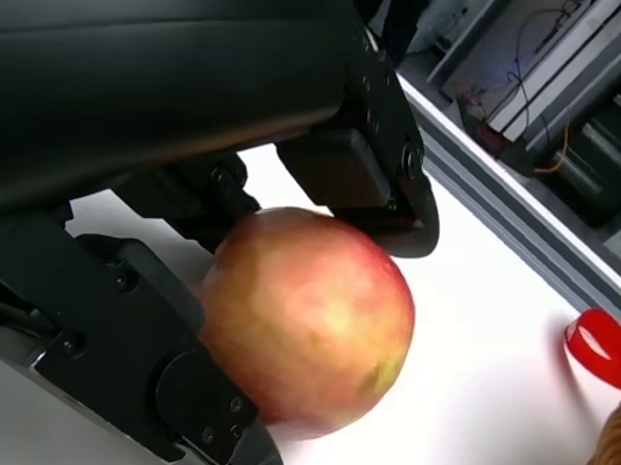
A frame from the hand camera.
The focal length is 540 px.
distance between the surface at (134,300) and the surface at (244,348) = 4 centimetres.
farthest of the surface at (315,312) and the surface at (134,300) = The surface at (315,312).
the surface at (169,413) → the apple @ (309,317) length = 4 centimetres.
